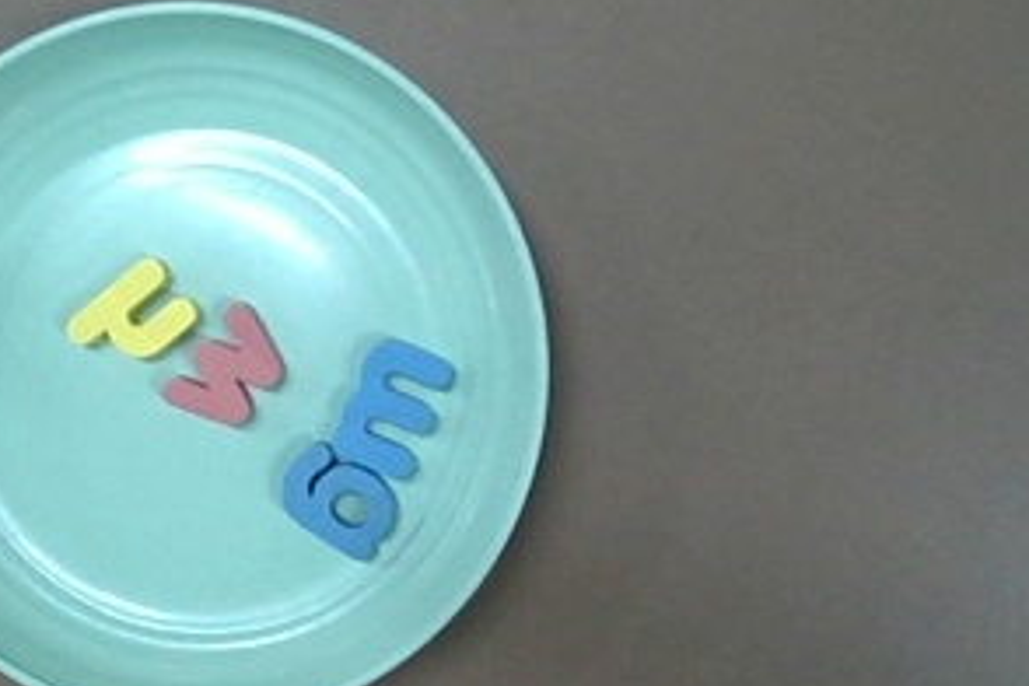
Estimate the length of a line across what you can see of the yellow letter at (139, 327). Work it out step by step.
Physical size ~ 2.5 cm
Edge pixels: (105, 287), (161, 354)
Size in pixels = sqrt((161 - 105)**2 + (354 - 287)**2) = 87 px
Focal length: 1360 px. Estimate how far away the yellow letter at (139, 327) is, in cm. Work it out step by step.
Distance from the camera = focal length * physical size / size in pixels = 1360 * 2.5 / 87 = 39.1 cm
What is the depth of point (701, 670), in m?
0.390
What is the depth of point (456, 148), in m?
0.357
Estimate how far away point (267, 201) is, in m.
0.386
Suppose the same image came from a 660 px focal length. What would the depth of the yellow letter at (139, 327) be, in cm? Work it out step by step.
Distance from the camera = focal length * physical size / size in pixels = 660 * 2.5 / 87 = 19.0 cm
